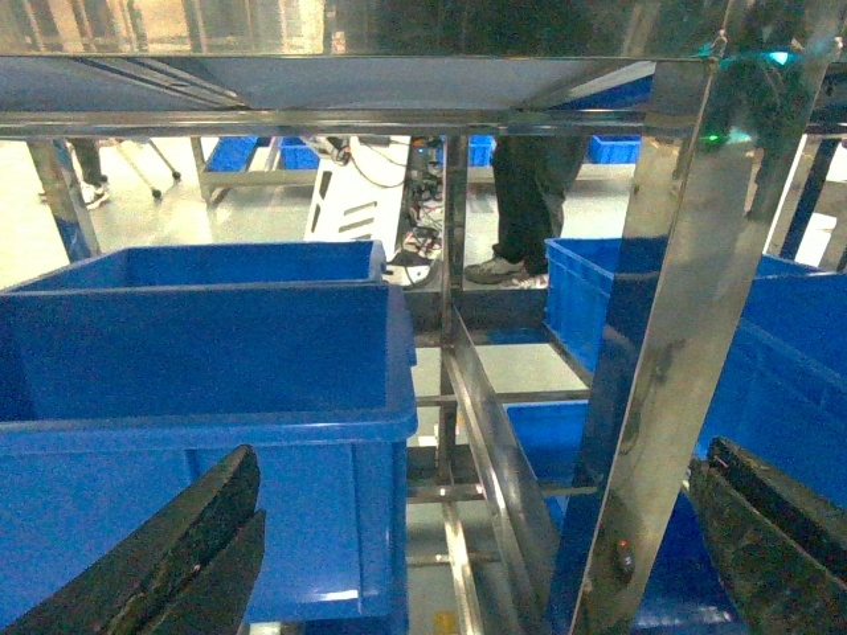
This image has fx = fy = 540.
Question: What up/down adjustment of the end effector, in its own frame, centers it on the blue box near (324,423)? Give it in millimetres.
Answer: 138 millimeters down

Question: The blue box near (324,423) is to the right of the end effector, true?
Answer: No

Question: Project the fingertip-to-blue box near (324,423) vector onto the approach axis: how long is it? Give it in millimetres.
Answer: 171 millimeters

